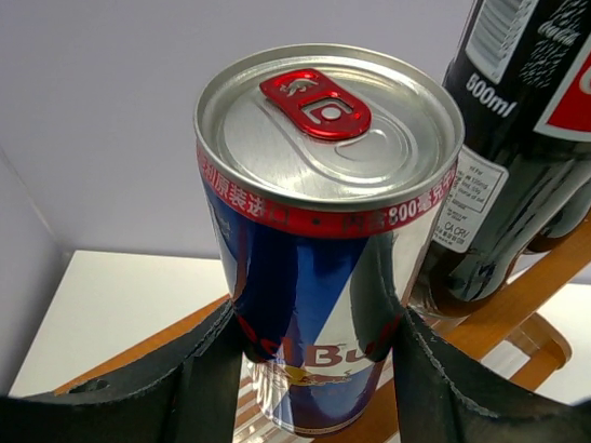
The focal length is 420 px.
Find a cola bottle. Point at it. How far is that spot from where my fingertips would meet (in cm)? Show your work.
Where the fingertips would meet: at (323, 312), depth ≈ 14.9 cm
Cola bottle: at (551, 80), depth ≈ 11.3 cm
Forward = object depth - fingertip depth = 11.3 - 14.9 = -3.6 cm
Right of the fingertips ≈ 6.3 cm
Down from the fingertips ≈ -6.7 cm
Total distance = √(forward² + right² + down²) = √((-3.6)² + 6.3² + (-6.7)²) = 9.9 cm
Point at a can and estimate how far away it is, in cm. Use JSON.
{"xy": [327, 143], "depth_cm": 8.1}
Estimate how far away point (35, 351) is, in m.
0.482
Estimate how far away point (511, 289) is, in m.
0.240
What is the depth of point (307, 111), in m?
0.084
